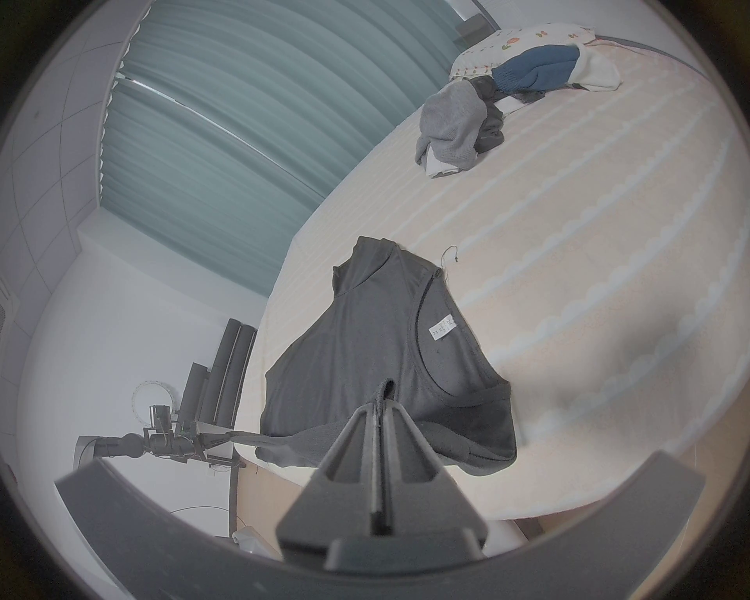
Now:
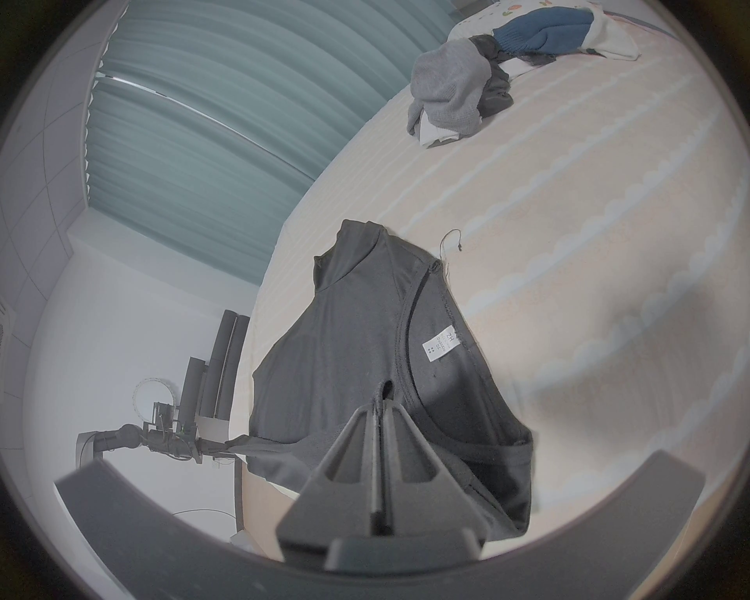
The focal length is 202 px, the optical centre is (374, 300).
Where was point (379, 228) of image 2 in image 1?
[392, 244]
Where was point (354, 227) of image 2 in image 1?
[369, 242]
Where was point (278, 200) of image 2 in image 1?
[288, 214]
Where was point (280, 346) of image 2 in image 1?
[297, 345]
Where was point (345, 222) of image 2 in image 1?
[360, 238]
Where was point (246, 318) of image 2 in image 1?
[250, 327]
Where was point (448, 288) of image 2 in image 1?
[447, 289]
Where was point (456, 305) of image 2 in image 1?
[453, 300]
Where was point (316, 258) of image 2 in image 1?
[335, 268]
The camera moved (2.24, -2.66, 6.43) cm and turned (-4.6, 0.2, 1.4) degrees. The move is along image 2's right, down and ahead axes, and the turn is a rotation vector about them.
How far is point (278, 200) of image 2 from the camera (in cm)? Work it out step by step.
In image 1: (288, 214)
Lens distortion: too large to triangulate
Estimated depth ≈ 155.8 cm
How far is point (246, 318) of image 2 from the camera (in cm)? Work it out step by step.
In image 1: (250, 327)
Lens distortion: too large to triangulate
Estimated depth ≈ 220.4 cm
